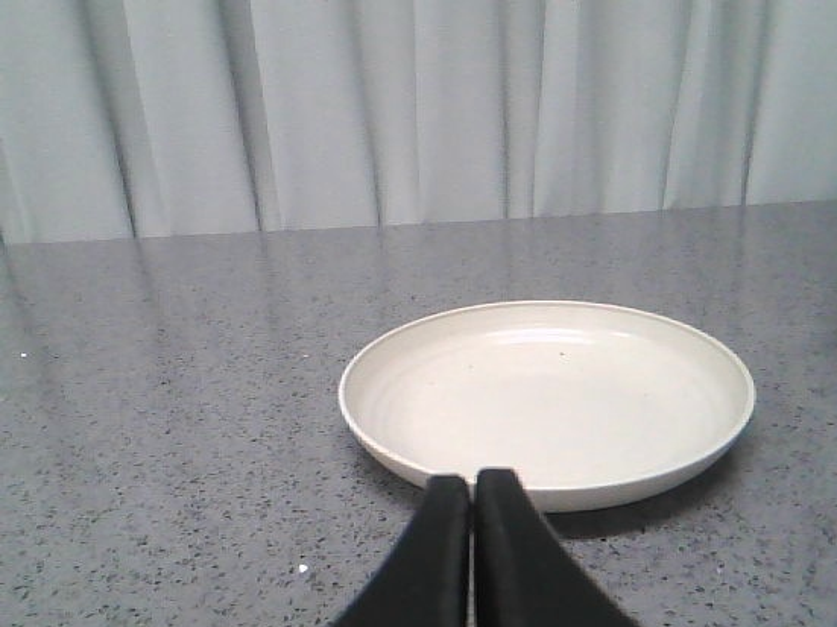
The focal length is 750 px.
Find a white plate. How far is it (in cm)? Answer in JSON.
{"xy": [547, 396], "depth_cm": 39.4}
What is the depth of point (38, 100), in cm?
70.1
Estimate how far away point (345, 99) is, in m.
0.718
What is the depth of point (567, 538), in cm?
29.6
